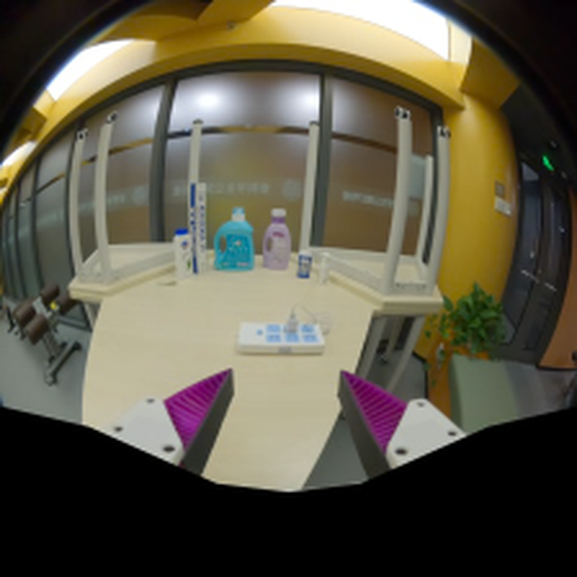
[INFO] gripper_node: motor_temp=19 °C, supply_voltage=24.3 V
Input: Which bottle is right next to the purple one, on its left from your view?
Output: The large turquoise bottle
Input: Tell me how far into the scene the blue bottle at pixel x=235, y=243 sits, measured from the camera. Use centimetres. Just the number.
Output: 95.2
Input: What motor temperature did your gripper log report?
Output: The log reported a motor temperature of 19 °C.
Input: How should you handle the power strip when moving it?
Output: Grip its body, not the cord
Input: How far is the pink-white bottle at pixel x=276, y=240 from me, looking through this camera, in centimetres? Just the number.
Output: 99.4
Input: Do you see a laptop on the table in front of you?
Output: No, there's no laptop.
